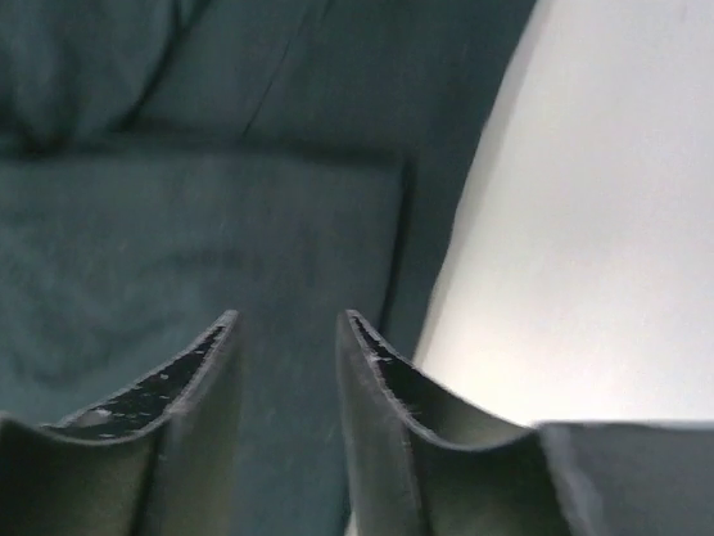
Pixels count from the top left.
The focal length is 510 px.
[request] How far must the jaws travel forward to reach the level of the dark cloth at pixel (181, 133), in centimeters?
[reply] Around 9.5 centimeters forward.
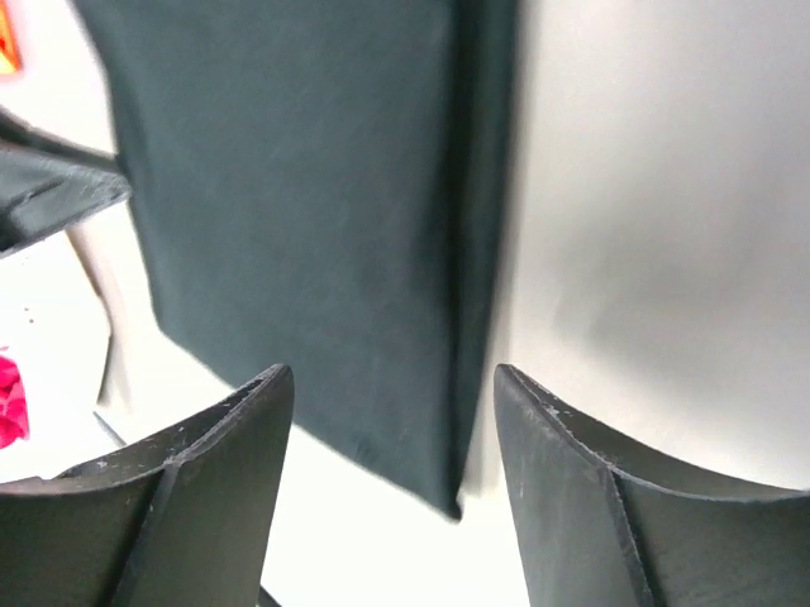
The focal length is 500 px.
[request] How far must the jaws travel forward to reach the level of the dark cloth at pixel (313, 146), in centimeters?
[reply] Around 9.0 centimeters forward.
